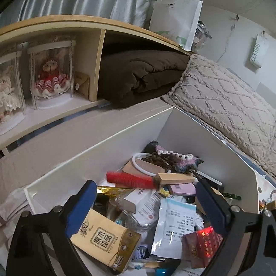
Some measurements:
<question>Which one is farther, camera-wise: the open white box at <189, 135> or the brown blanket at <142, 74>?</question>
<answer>The brown blanket, it's more distant.</answer>
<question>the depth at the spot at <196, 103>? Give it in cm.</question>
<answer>About 56.5 centimetres from the camera.</answer>
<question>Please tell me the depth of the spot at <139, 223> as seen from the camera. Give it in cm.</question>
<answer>It's about 14.2 centimetres away.</answer>
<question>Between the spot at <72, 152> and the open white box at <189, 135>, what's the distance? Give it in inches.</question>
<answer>Around 10.7 inches, point to point.</answer>
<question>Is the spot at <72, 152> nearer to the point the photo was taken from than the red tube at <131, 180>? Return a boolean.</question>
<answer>False</answer>
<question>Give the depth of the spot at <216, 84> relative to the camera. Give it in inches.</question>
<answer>I'd estimate 21.0 inches.</answer>
